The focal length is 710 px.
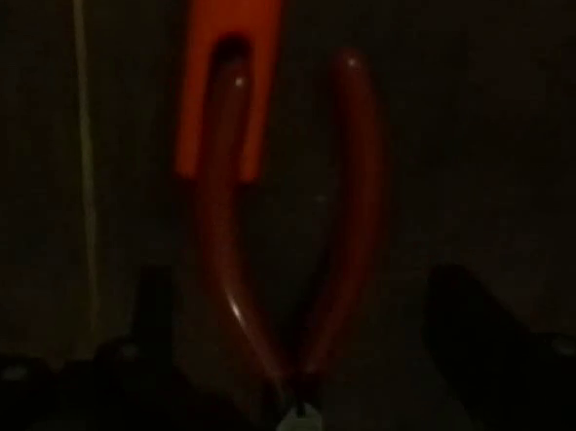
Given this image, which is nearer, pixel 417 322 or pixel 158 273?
pixel 158 273

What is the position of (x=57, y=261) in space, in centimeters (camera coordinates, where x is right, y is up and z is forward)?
(-5.6, -1.1, 16.8)

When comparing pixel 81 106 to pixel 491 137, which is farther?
pixel 491 137

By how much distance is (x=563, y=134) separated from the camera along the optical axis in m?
0.20

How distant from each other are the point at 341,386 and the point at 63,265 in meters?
0.09

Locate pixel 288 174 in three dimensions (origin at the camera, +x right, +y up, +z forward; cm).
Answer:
(0.0, 1.0, 17.9)

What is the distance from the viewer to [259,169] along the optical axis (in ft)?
0.55

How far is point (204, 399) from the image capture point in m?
0.10

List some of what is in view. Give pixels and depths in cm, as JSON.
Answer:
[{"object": "pliers", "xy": [364, 200], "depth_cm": 17.9}]

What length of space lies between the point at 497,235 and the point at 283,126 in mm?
70

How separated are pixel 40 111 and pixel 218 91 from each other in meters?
0.04

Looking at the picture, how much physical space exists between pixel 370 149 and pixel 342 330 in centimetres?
4.7

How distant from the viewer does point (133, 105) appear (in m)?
0.16

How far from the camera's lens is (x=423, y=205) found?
0.19m

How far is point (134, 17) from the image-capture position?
15.5 cm

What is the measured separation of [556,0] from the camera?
0.612 ft

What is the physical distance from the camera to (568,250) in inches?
8.40
